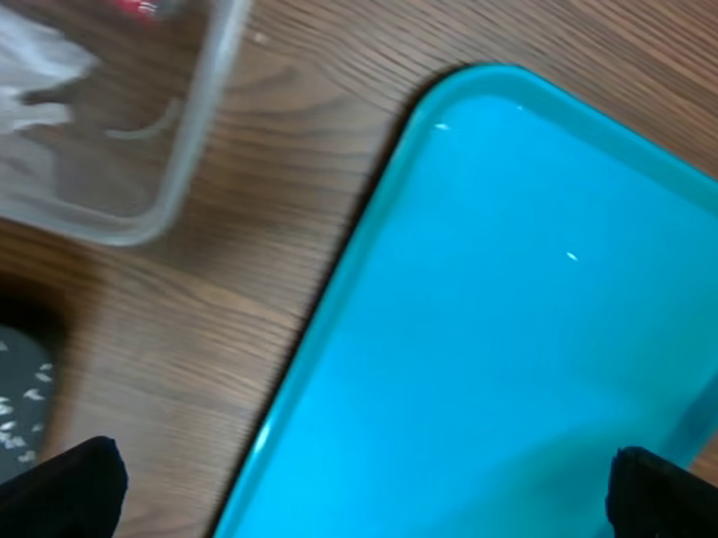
From the end effector fingertips to the teal tray located at [571, 293] it is 262 mm.
